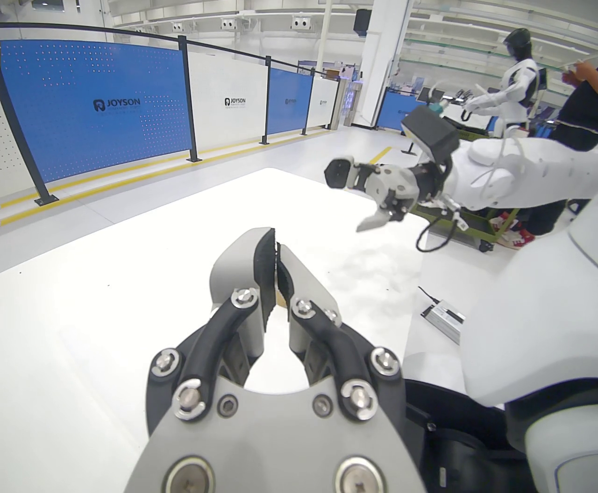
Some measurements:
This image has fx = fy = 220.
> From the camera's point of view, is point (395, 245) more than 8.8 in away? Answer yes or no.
yes
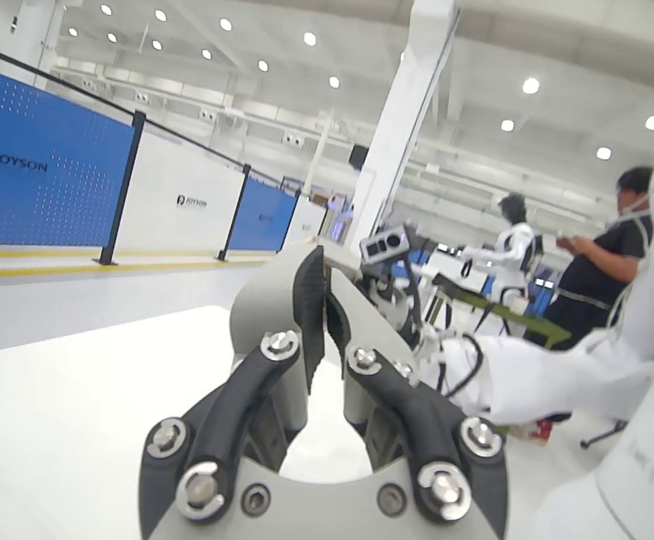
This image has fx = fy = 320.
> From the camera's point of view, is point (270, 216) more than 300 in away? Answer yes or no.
no
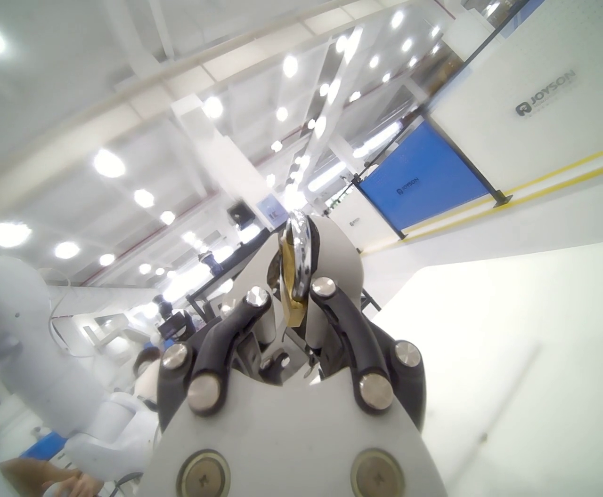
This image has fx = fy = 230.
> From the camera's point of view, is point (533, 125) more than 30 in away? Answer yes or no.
yes
